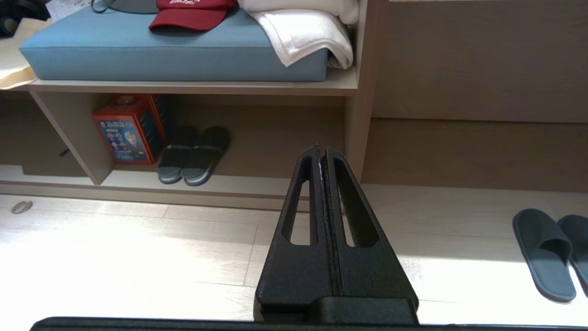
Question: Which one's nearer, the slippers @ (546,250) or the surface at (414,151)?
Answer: the slippers @ (546,250)

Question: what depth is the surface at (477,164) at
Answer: 1064 mm

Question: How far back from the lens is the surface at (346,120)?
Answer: 901 mm

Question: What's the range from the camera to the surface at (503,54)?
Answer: 1060 mm

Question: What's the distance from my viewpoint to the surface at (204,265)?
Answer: 827 mm

